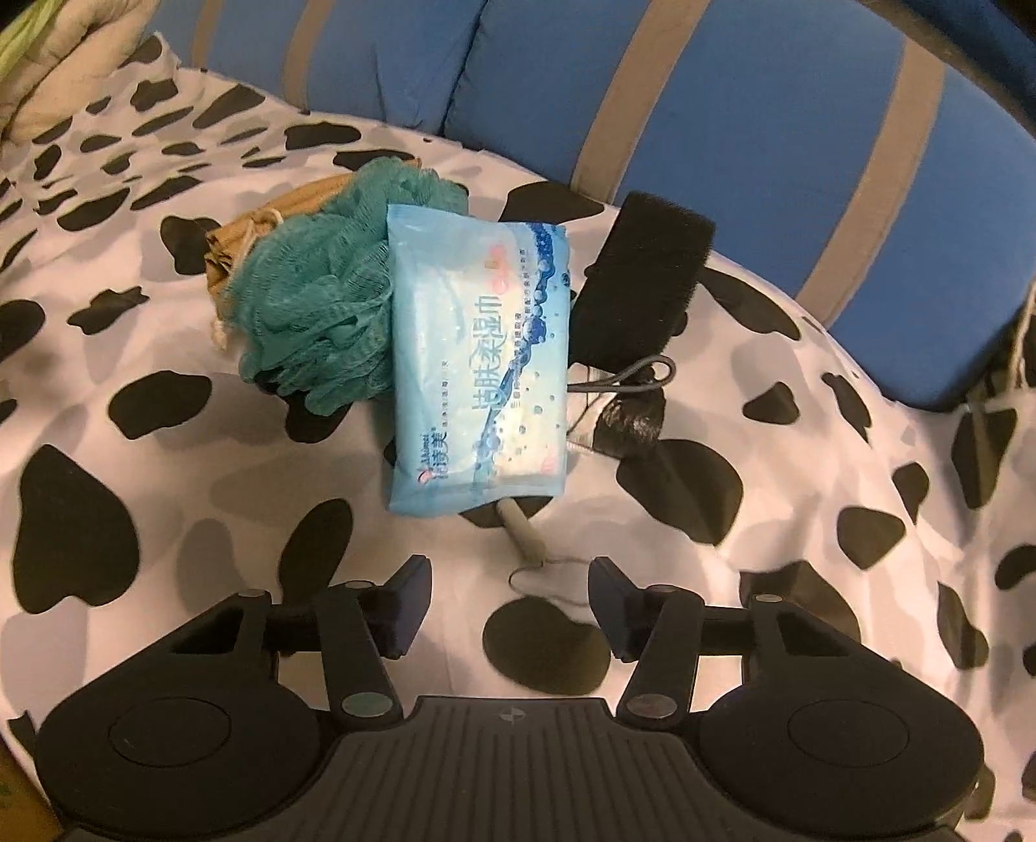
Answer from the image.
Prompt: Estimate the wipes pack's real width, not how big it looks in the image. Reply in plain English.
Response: A grasp on the wipes pack requires a jaw opening of about 71 millimetres.

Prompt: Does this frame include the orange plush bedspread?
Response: no

